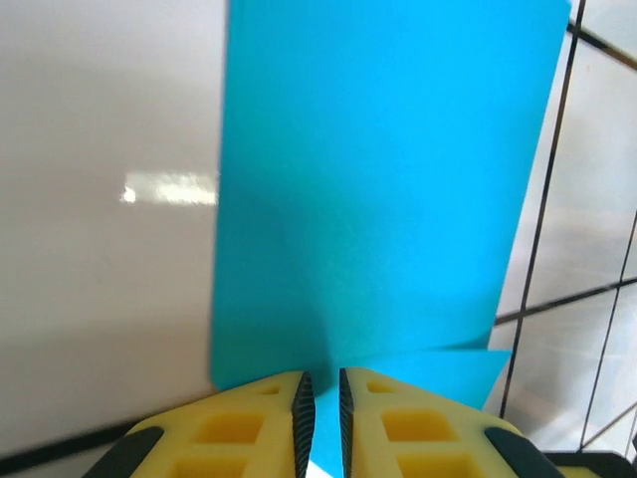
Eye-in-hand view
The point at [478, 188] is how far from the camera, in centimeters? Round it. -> 12 cm
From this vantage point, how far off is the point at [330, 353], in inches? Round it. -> 4 in
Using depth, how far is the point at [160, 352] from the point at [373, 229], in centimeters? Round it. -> 5 cm
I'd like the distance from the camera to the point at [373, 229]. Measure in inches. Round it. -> 4 in
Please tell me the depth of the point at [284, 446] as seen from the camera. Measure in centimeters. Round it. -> 6 cm
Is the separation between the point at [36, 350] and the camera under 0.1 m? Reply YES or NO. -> YES
